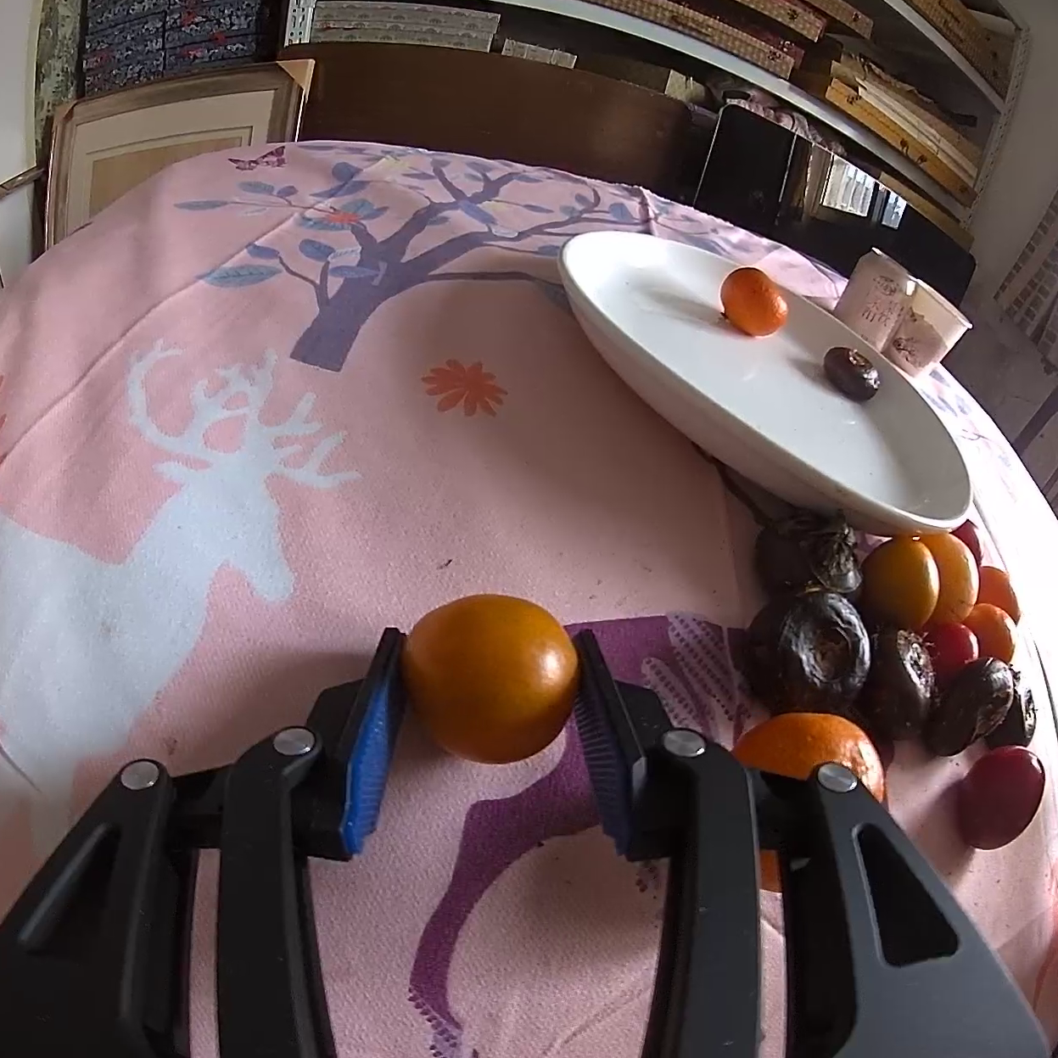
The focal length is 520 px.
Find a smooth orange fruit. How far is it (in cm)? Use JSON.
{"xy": [492, 638], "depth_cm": 9.8}
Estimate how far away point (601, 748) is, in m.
0.084
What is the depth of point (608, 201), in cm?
42.3
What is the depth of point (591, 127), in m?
0.866
